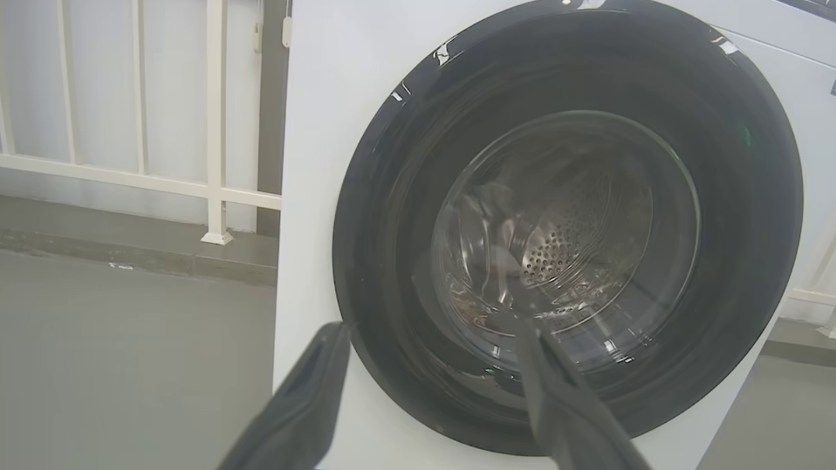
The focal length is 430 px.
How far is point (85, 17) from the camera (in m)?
1.067
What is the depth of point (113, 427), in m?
0.710
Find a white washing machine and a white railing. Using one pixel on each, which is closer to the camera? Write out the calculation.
White washing machine: at (578, 118), depth ~ 41.1 cm
White railing: at (213, 190), depth ~ 127.5 cm
Depths: 41.1 < 127.5
Closer: white washing machine
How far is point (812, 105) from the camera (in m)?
0.426
